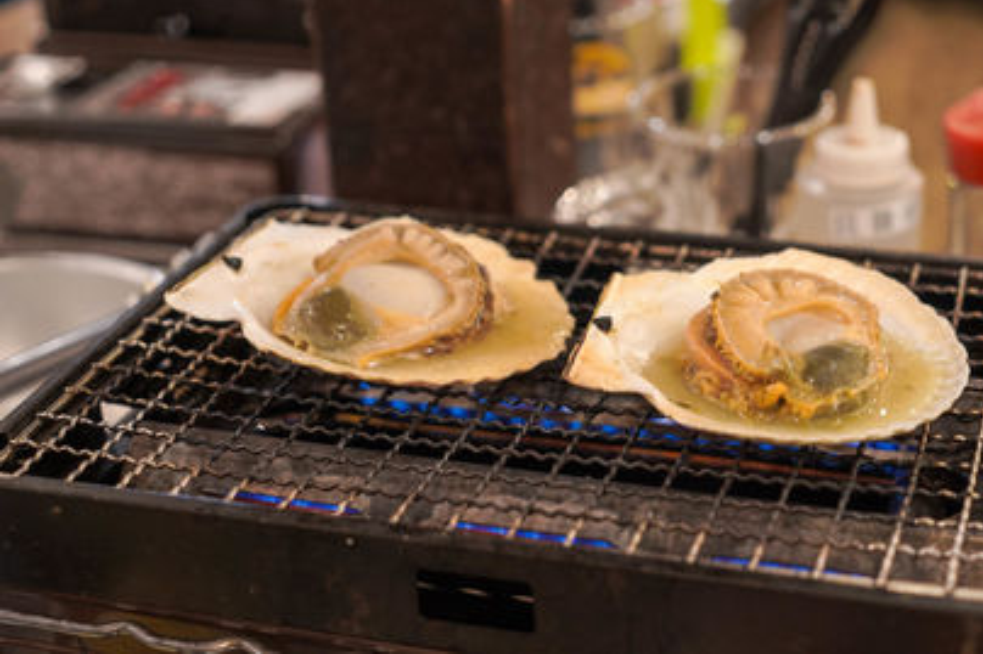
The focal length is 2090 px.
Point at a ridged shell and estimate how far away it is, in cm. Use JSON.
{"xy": [689, 292], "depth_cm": 64.7}
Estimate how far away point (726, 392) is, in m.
0.609
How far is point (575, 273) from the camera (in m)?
0.683
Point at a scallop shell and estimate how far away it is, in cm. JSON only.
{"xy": [293, 261], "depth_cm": 67.1}
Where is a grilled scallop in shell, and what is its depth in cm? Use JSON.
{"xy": [371, 307], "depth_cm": 64.8}
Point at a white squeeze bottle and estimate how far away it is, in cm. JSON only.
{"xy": [857, 183], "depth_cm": 75.4}
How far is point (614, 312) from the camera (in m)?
0.638
